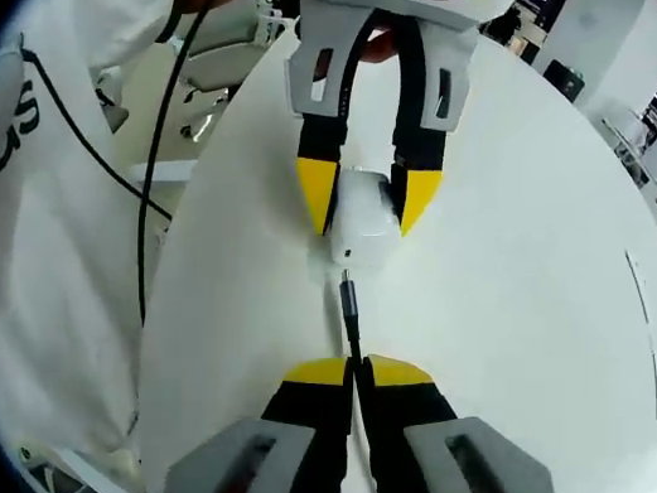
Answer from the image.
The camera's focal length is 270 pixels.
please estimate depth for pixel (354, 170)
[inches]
6.2 in
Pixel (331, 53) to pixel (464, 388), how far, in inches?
7.8 in
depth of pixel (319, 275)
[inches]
6.1 in
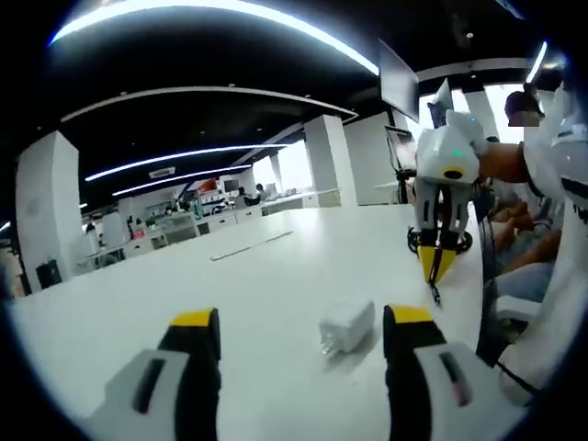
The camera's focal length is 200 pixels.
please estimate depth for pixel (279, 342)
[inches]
7.0 in
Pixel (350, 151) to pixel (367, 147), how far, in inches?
22.0 in
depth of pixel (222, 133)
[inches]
163.2 in
